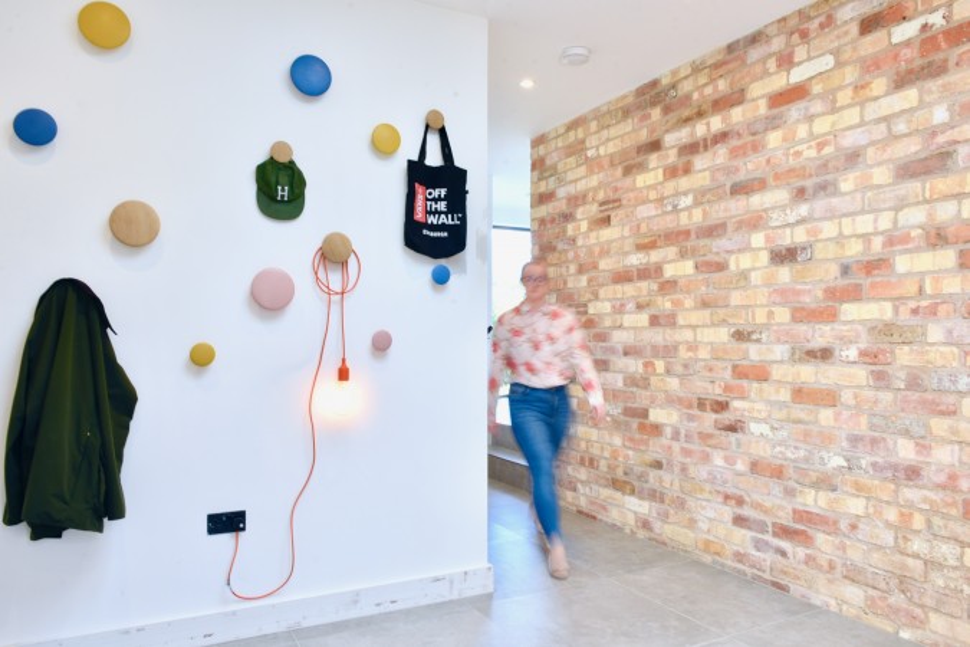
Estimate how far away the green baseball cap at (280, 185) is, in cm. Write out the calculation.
Edges: (274, 159), (274, 220)
True size ≈ 21.1 cm
Size in pixels = 220 − 159 = 61 px
Focal length ≈ 680 px
Distance = focal length × true size / size in pixels = 680 × 21.1 / 61 = 235.2 cm
